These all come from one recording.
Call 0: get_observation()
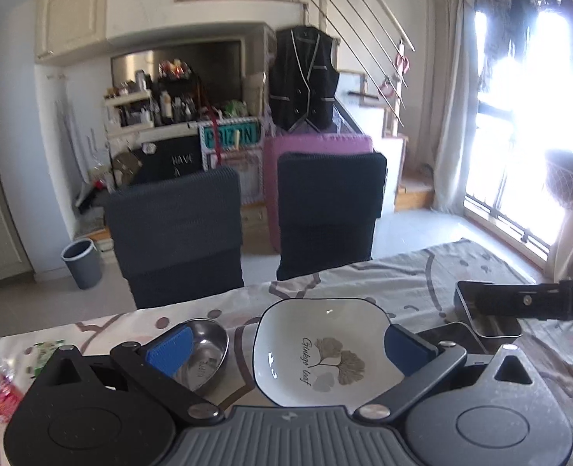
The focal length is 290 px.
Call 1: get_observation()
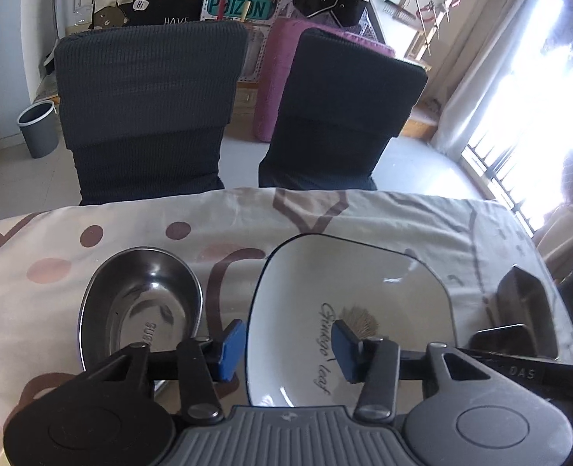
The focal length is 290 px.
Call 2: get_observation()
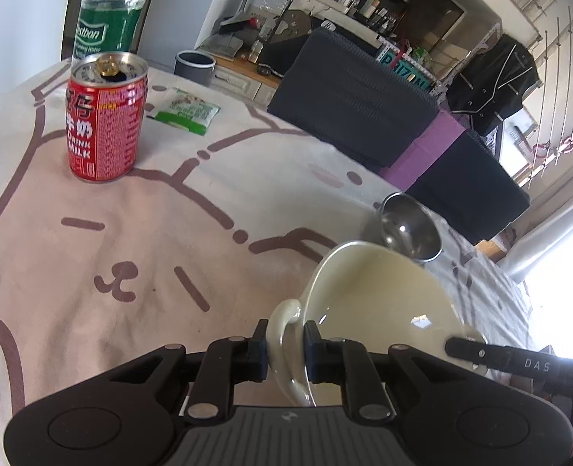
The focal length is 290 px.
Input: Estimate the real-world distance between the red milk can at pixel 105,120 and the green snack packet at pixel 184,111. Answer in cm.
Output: It comes to 14.8 cm.
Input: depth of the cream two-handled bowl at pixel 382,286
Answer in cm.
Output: 20.9 cm or so.
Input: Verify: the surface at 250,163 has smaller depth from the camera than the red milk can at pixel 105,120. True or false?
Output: False.
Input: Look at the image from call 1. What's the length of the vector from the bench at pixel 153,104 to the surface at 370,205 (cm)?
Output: Looks like 46.9 cm.
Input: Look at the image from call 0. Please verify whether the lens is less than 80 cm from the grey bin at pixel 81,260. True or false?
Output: False.
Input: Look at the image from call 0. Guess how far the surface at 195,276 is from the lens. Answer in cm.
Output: The surface at 195,276 sits about 85.7 cm away.
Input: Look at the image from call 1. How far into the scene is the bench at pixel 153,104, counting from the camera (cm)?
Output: It's 51.3 cm away.
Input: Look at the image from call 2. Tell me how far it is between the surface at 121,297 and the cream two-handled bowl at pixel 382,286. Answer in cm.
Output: ~18.7 cm
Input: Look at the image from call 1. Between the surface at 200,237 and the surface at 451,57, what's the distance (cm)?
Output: Close to 304.1 cm.
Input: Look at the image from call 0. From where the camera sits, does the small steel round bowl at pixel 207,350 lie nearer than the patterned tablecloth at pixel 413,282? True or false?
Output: True.
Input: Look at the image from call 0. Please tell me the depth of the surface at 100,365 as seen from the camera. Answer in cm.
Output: Roughly 7.5 cm from the viewpoint.
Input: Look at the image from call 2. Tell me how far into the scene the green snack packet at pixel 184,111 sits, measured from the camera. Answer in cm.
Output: 29.7 cm.
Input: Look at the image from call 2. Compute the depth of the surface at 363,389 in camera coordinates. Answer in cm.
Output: 6.7 cm from the camera.
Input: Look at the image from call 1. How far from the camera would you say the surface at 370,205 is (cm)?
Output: I'd estimate 35.6 cm.
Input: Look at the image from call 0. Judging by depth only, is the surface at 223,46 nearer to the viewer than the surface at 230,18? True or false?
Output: False.
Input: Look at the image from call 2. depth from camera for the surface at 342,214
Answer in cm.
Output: 31.9 cm from the camera.
